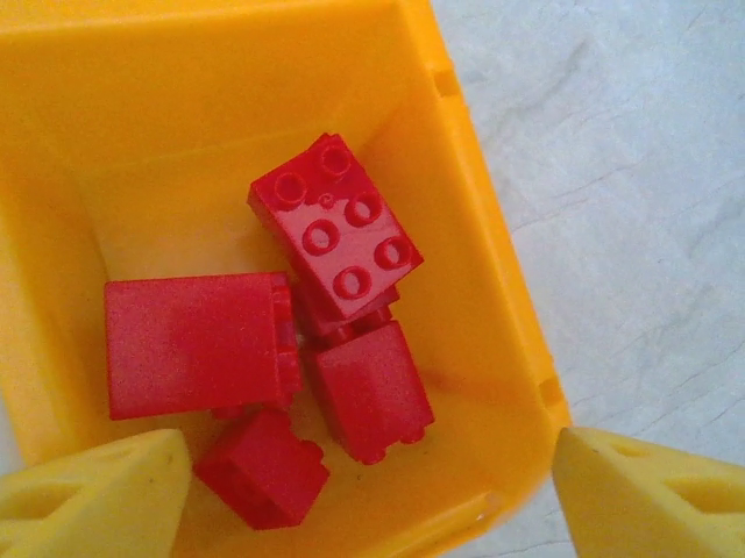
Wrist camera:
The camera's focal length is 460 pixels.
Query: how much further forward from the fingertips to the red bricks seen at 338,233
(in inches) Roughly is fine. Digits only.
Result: 2
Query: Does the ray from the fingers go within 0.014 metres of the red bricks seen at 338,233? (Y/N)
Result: N
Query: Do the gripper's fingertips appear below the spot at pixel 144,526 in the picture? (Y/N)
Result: N
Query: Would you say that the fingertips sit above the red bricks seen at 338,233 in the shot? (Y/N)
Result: N
